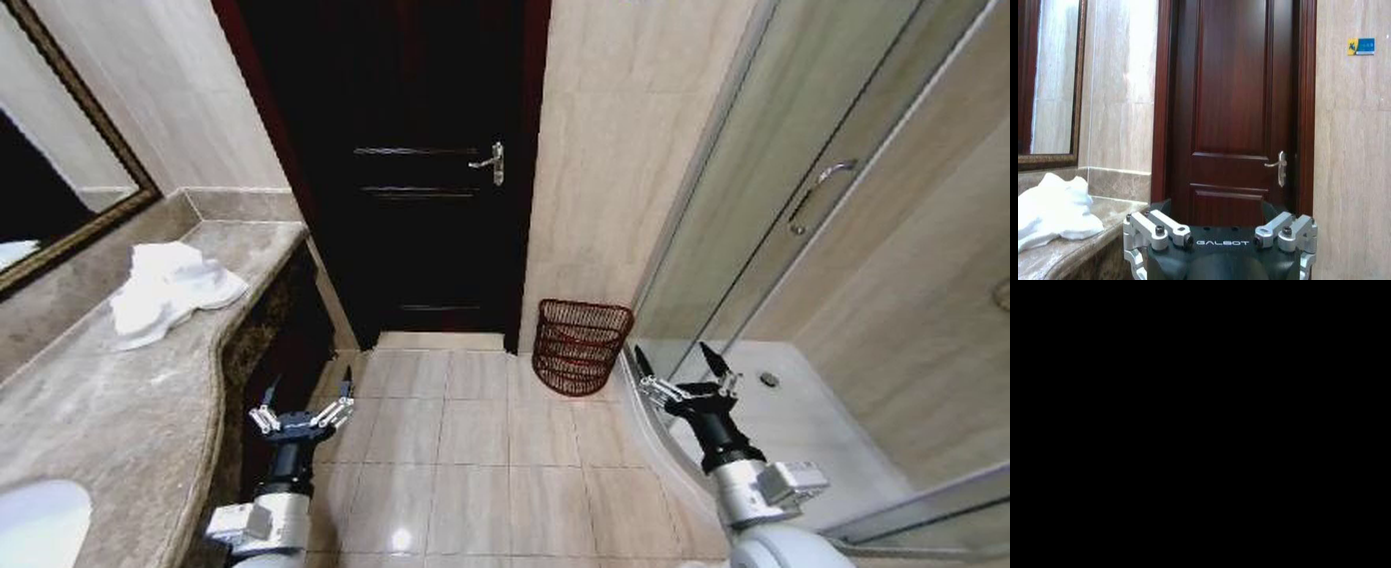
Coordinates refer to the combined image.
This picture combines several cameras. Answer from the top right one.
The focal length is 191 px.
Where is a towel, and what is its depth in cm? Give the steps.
Pixel: (1053, 206)
Edge pixels: (1046, 173), (1060, 237)
Size in pixels = √((1060 - 1046)² + (237 - 173)²) = 66 px
Actual size ≈ 21.4 cm
Depth = focal length × actual size / size in pixels = 191 × 21.4 / 66 = 61.9 cm
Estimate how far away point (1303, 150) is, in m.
0.924
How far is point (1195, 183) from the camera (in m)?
1.092
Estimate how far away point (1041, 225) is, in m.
0.545
